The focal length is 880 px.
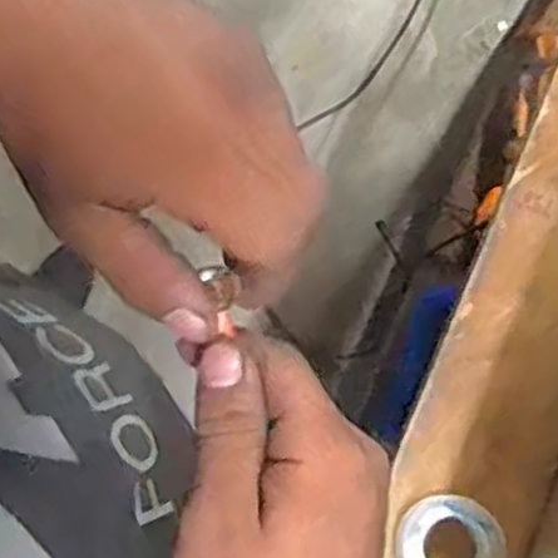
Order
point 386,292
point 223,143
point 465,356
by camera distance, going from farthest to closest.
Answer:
point 386,292 > point 465,356 > point 223,143

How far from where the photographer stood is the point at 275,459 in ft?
0.931

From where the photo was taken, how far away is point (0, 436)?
291 mm

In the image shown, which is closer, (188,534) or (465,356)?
(188,534)

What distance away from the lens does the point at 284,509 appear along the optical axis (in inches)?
10.65

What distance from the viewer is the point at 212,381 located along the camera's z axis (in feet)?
0.955

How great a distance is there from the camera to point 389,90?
150.8 cm

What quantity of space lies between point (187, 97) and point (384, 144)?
1.280m

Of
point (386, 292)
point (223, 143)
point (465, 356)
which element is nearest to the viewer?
point (223, 143)

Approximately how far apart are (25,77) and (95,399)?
5.57 inches

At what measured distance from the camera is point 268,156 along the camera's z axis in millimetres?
259

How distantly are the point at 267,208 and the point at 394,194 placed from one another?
1245 millimetres

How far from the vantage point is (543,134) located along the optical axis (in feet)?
2.084

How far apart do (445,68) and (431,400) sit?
103.5cm

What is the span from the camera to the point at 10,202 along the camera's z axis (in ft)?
4.662

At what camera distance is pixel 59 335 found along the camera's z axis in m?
0.364

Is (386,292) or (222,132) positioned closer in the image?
(222,132)

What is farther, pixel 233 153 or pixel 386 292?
pixel 386 292

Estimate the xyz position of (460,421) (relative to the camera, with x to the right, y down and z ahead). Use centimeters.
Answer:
(11.6, 9.2, 59.0)

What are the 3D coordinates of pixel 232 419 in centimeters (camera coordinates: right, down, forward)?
(-1.5, 4.5, 28.6)

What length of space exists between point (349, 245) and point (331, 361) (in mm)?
195

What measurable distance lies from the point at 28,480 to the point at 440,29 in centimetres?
136.8

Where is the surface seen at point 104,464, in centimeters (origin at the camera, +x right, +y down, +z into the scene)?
(-6.5, 6.9, 32.8)
